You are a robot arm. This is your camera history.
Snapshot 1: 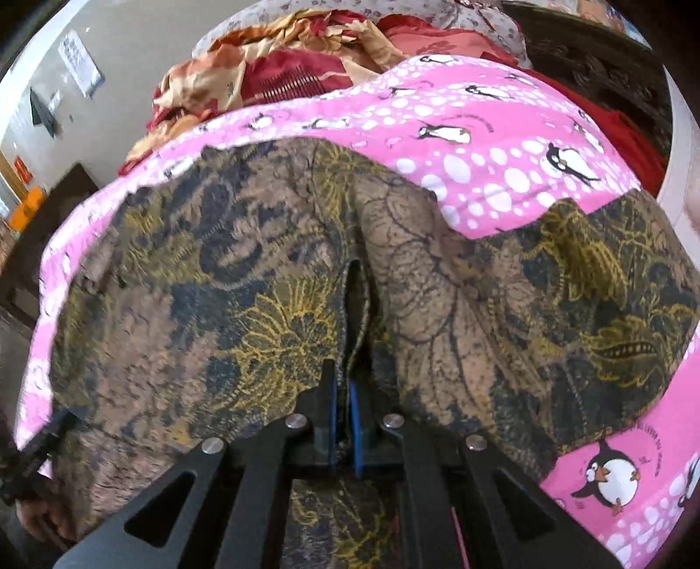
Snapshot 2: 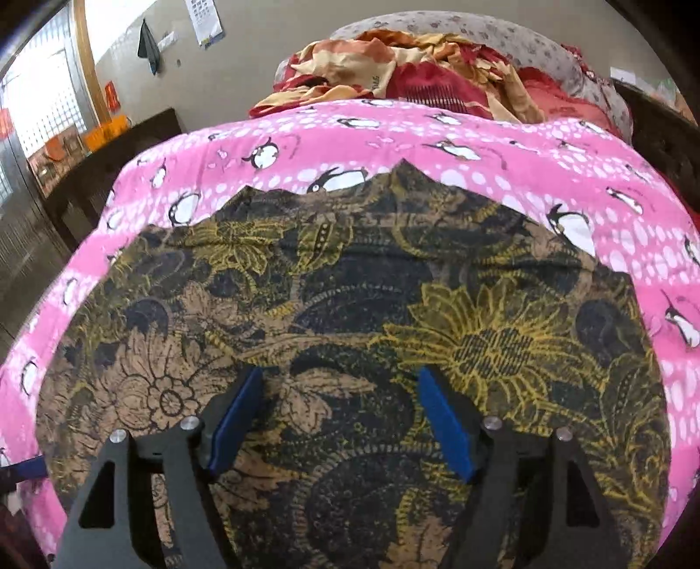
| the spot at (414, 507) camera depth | 0.071 m |
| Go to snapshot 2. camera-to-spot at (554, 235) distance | 0.125 m |
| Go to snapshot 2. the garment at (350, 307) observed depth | 0.131 m |
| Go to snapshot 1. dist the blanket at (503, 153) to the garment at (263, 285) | 0.196 m |
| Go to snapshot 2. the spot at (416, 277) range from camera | 0.132 m |
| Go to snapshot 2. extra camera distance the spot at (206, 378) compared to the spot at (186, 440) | 0.051 m |
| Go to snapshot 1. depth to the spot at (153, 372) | 0.155 m |
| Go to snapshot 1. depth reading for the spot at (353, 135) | 0.202 m |
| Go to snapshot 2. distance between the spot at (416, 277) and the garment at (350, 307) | 0.037 m |
